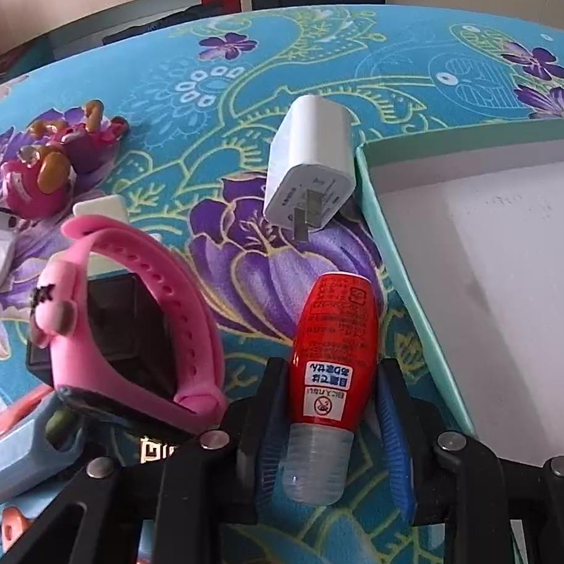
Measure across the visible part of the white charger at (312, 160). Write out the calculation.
Actual size ≈ 6.2 cm
Endpoints: (304, 240), (320, 96)
Size in pixels = √((320 - 304)² + (240 - 96)²) = 145 px
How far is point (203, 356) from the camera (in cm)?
10.2
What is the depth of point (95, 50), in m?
0.266
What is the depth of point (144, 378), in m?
0.089
